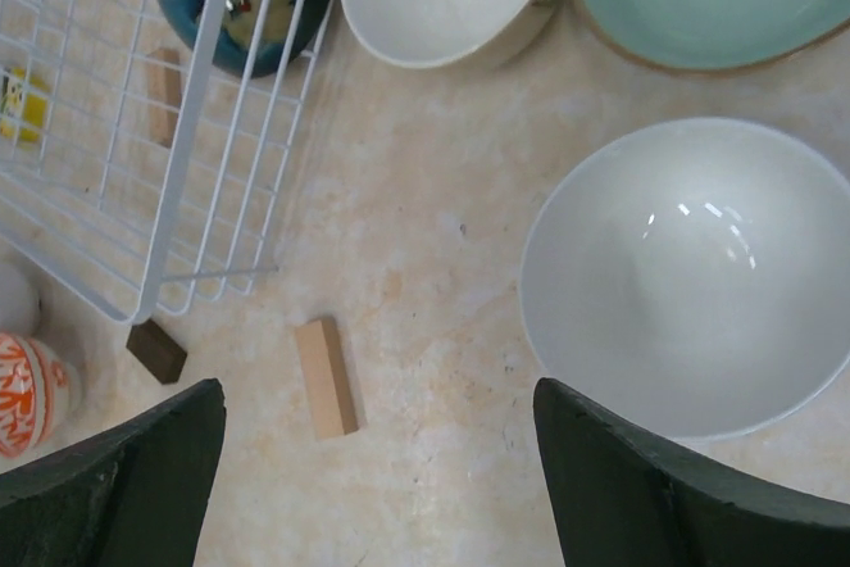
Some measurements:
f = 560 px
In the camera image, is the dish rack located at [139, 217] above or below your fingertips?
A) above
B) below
A) above
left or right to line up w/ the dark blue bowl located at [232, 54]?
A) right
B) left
B) left
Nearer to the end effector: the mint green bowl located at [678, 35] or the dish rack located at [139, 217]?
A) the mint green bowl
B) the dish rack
A) the mint green bowl
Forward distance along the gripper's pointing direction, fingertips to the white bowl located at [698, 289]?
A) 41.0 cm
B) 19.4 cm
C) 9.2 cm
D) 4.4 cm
C) 9.2 cm
